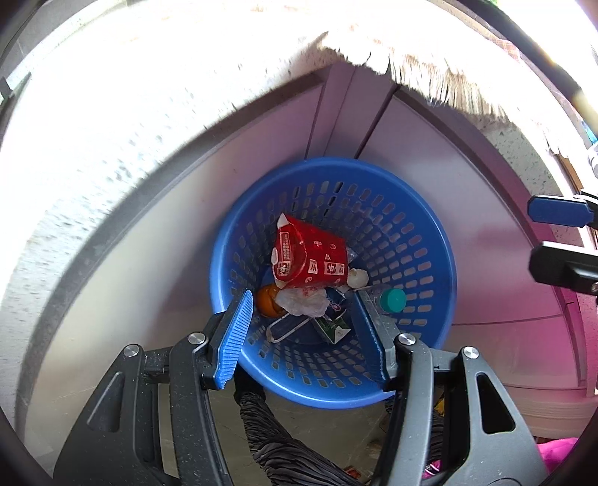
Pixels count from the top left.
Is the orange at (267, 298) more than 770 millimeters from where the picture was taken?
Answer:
no
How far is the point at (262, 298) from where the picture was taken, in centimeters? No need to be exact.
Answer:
36 centimeters
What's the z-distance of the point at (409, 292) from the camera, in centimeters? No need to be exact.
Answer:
28 centimeters
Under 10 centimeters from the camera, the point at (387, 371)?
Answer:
yes
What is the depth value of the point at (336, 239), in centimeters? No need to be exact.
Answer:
35 centimeters
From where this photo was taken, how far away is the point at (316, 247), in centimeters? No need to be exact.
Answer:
31 centimeters
